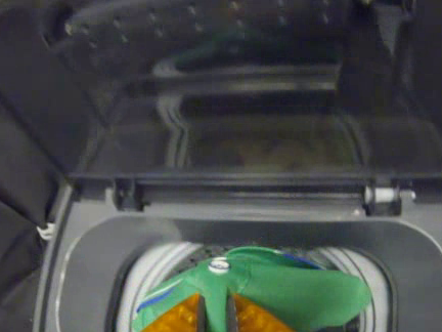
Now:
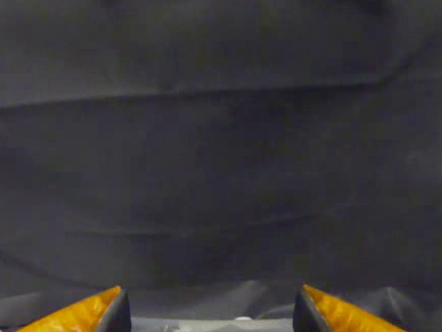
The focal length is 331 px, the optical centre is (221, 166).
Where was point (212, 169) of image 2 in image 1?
out of view
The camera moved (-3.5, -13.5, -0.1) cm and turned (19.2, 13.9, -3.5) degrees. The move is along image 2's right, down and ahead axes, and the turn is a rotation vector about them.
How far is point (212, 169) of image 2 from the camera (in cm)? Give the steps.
Same point in image 1: out of view, so can't triangulate
Depth ~ 49.5 cm
